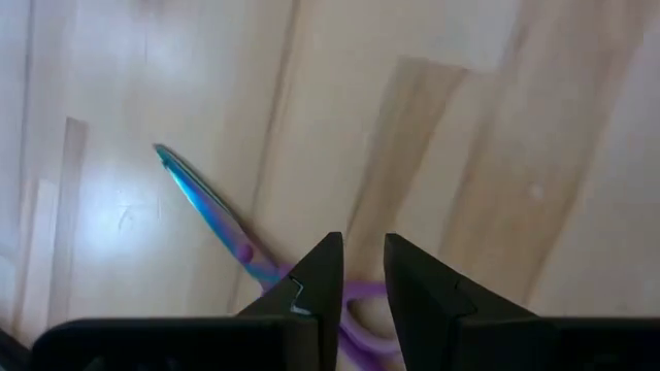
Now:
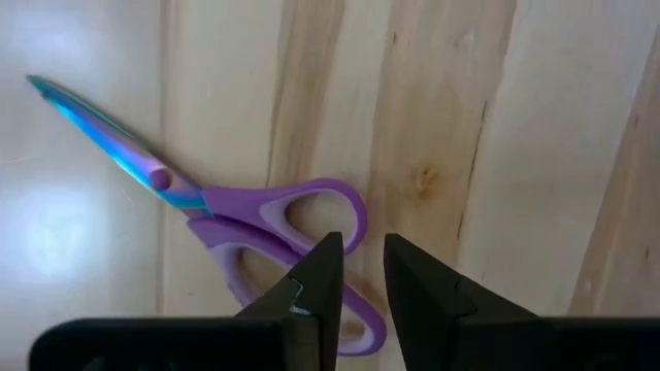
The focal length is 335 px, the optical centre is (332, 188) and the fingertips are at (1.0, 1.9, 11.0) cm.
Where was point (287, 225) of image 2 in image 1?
[350, 318]
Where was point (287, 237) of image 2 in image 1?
[350, 331]
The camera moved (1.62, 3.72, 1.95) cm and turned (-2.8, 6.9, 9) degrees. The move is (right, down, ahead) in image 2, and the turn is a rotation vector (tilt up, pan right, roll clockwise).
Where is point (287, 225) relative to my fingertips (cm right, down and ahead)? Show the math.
Same point in image 1: (350, 318)
Lens distortion: small
Corrected for the turn = (350, 318) rotated by (2.8, -6.9, -9) degrees = (328, 298)
Disparity in y = 298 - 225 = 73 px
Pixels from centre = 298 - 188 = 110 px
Depth = (focal length × move down - pixels from centre × move ahead) / disparity = (335 × 3.72 - 110 × 1.95) / 73 = (1246.2 - 214.5) / 73 = 1031.7 / 73 = 14.1 cm
Right of the camera = (x - centre x) × depth / focal length = (287 - 332) × 14.1 / 335 = -1.9 cm
Down from the camera = (y - centre y) × depth / focal length = (225 - 188) × 14.1 / 335 = 1.6 cm
Offset = (right, down, depth) - fingertips = (-1.9, 1.6, 14.1) - (1.0, 1.9, 11.0) = (-2.9, -0.3, 3.1) cm
Between the fingers? no
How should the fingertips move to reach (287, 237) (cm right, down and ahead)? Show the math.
Same point in image 1: (350, 331)
Lens distortion: small
Corrected for the turn = (350, 331) rotated by (2.8, -6.9, -9) degrees = (330, 310)
Disparity in y = 310 - 237 = 73 px
Pixels from centre = 310 - 188 = 122 px
Depth = (focal length × move down - pixels from centre × move ahead) / disparity = (335 × 3.72 - 122 × 1.95) / 73 = (1246.2 - 237.9) / 73 = 1008.3 / 73 = 13.8 cm
Right of the camera = (x - centre x) × depth / focal length = (287 - 332) × 13.8 / 335 = -1.9 cm
Down from the camera = (y - centre y) × depth / focal length = (237 - 188) × 13.8 / 335 = 2.0 cm
Offset = (right, down, depth) - fingertips = (-1.9, 2.0, 13.8) - (1.0, 1.9, 11.0) = (-2.9, 0.1, 2.8) cm
Between the fingers? no
